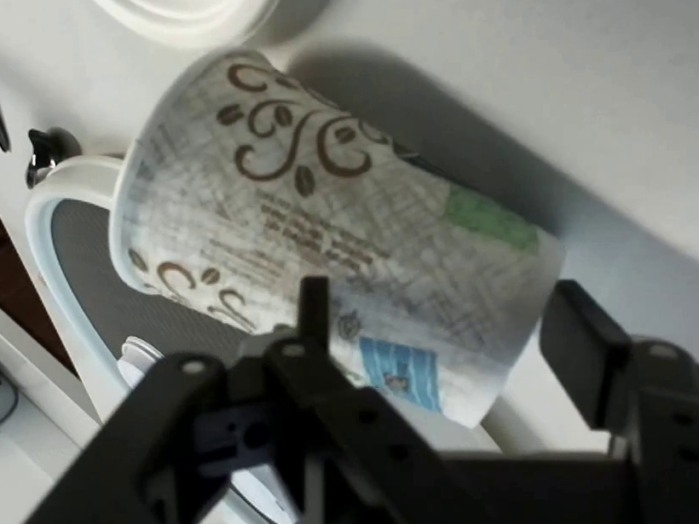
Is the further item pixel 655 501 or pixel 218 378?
pixel 218 378

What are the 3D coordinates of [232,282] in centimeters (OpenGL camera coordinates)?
(-3.1, -0.5, -16.3)

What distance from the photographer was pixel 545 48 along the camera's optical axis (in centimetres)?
15.5

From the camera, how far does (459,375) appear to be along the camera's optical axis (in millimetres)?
156

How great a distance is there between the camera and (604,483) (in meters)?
0.093

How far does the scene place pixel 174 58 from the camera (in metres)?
0.254

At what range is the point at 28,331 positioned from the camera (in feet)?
4.256

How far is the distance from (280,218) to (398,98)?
0.210 ft

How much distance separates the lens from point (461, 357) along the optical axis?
15.4 centimetres

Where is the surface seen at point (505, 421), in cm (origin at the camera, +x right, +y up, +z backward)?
(6.7, -6.9, -27.4)

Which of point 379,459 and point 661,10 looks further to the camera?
point 661,10

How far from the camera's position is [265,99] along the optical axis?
0.165 metres

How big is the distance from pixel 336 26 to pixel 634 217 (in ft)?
0.335

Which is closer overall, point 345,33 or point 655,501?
point 655,501

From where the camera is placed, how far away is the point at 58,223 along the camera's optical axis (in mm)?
427

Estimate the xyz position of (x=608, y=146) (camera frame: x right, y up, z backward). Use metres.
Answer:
(0.066, 0.030, -0.163)

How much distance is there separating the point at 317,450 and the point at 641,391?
0.054m

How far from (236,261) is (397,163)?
0.161 feet

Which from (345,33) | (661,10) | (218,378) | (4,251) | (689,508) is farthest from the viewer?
(4,251)

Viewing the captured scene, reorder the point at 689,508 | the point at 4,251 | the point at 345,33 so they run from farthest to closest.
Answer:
the point at 4,251 → the point at 345,33 → the point at 689,508

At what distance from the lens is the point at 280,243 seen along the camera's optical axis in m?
0.156

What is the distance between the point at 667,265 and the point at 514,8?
8.1cm

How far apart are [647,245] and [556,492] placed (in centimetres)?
10.6
